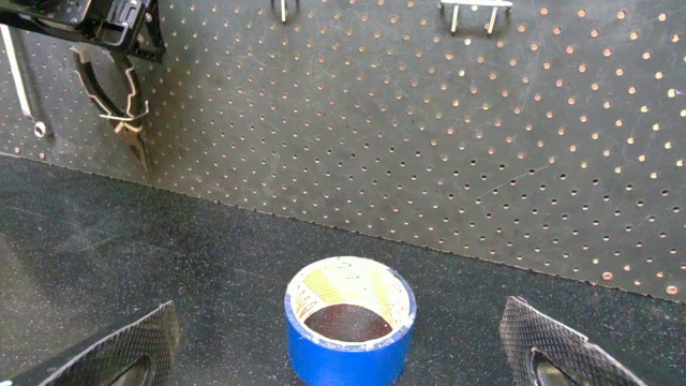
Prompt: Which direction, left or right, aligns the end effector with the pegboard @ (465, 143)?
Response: right

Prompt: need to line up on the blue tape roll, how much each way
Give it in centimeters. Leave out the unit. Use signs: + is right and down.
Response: -1, +12

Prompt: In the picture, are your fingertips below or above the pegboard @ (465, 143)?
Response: below

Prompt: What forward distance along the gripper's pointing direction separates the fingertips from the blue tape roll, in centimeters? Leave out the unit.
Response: 7

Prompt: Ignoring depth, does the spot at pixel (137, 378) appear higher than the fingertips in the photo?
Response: no

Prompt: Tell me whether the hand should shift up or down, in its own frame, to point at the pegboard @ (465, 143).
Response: down

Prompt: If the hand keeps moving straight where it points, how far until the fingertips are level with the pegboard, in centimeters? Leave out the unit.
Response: 24

